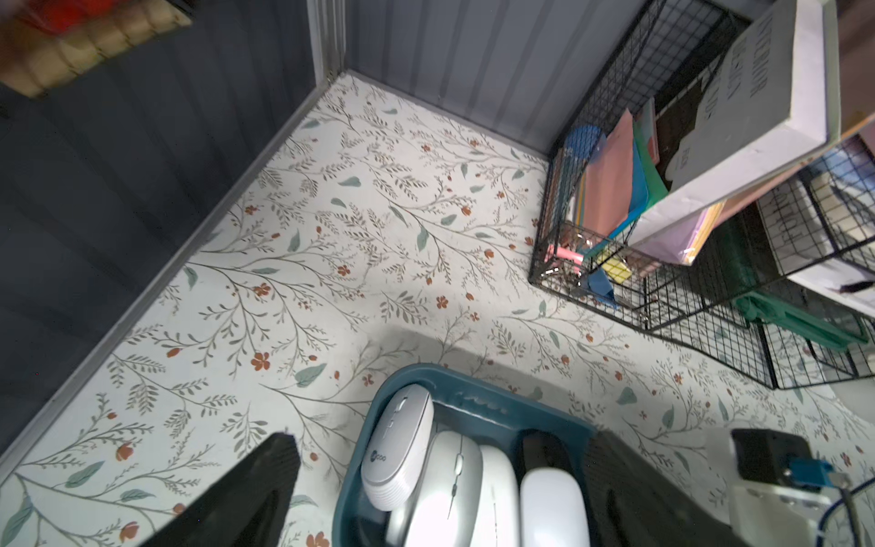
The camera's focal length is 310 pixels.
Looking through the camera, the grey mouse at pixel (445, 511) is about 22.1 cm away.
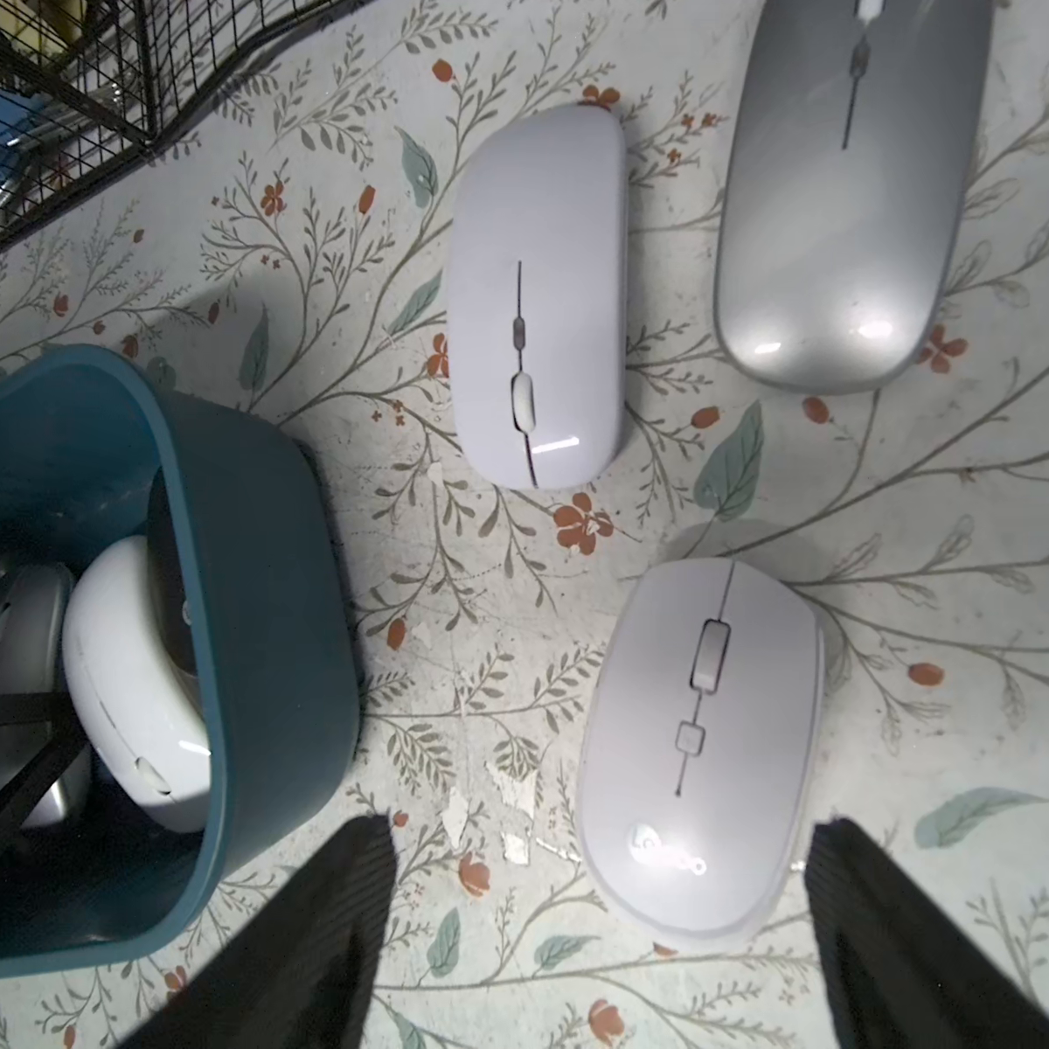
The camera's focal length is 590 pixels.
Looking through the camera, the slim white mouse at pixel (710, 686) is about 15.0 cm away.
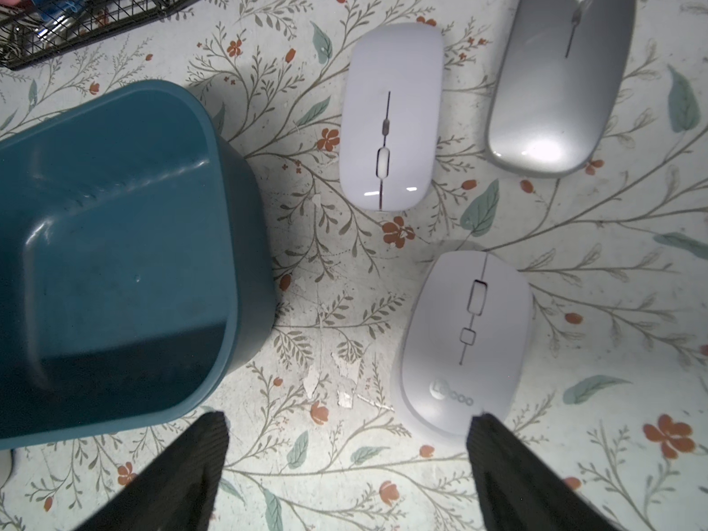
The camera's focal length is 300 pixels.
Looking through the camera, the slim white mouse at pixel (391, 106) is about 17.4 cm away.
